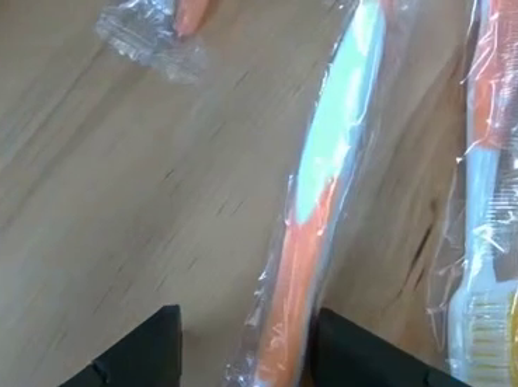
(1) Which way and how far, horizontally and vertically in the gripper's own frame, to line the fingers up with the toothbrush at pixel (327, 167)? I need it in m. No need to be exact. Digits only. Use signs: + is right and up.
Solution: [0.02, 0.04]
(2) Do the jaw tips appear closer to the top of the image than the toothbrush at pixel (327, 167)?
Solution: no
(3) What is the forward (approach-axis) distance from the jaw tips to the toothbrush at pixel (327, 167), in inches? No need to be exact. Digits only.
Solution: 1
